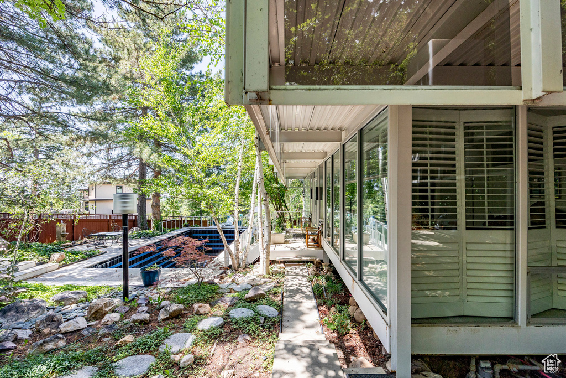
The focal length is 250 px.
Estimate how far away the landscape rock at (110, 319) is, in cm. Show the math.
Edge pixels: (101, 321), (120, 317)
Real size ≈ 32.5 cm
Size in the image = √((120 - 101)² + (321 - 317)²) = 19 px
Depth = focal length · real size / size in the image = 250 · 32.5 / 19 = 427.6 cm
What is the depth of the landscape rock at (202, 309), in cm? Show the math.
Edge pixels: (193, 309), (210, 309)
Real size ≈ 31.8 cm
Size in the image = 210 - 193 = 17 px
Depth = focal length · real size / size in the image = 250 · 31.8 / 17 = 467.6 cm
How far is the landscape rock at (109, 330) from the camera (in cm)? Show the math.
Edge pixels: (98, 332), (118, 327)
Real size ≈ 31.6 cm
Size in the image = √((118 - 98)² + (332 - 327)²) = 21 px
Depth = focal length · real size / size in the image = 250 · 31.6 / 21 = 376.2 cm
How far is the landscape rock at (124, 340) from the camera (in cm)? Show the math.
Edge pixels: (115, 343), (134, 337)
Real size ≈ 27.3 cm
Size in the image = √((134 - 115)² + (343 - 337)²) = 20 px
Depth = focal length · real size / size in the image = 250 · 27.3 / 20 = 341.2 cm
